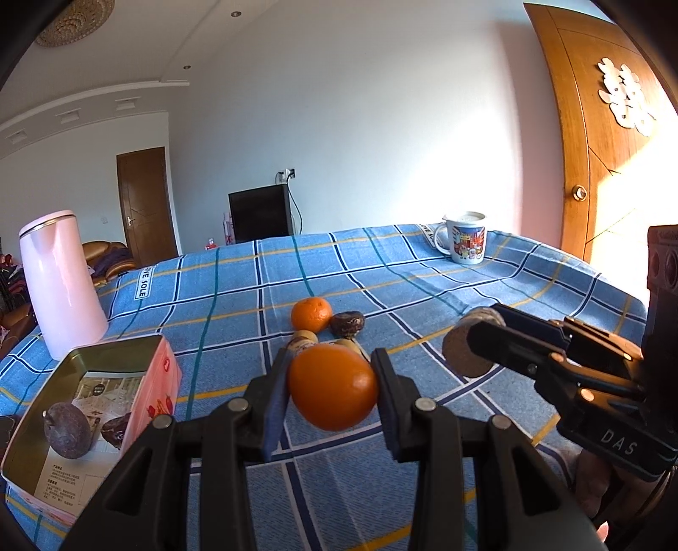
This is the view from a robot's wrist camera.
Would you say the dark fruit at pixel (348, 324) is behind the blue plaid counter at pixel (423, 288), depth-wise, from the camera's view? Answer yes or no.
No.
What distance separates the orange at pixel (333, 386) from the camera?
Around 9.1 cm.
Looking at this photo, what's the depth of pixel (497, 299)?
Around 31.5 cm.
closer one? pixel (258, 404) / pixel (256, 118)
Pixel (258, 404).
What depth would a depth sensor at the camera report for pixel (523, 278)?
Around 37.6 cm.
